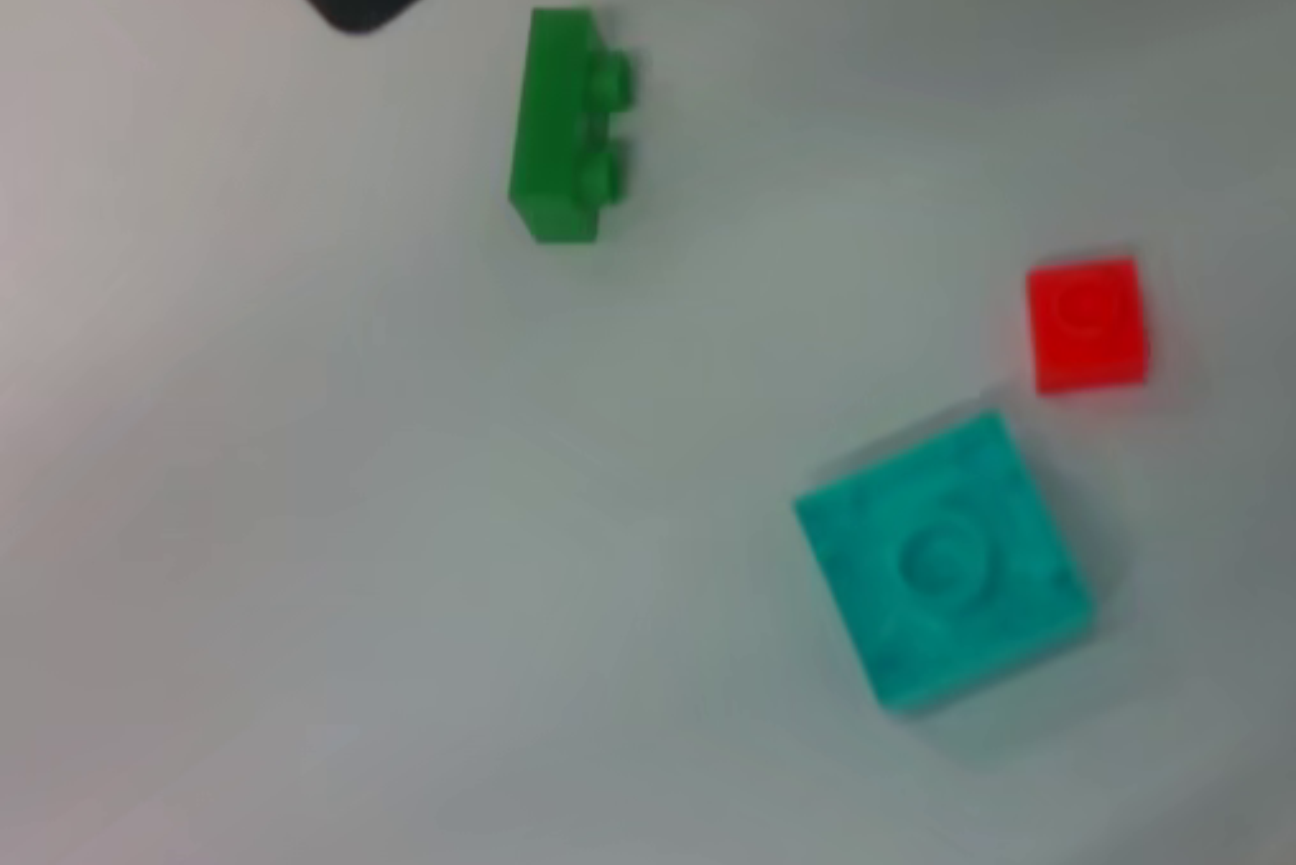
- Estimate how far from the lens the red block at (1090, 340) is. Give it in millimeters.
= 222
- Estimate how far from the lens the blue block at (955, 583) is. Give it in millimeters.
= 214
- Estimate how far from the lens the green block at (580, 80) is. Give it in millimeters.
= 240
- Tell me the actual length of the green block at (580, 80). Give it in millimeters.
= 36
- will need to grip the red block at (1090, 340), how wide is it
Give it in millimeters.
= 16
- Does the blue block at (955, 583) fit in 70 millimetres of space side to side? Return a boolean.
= true
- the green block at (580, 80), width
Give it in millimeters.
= 15
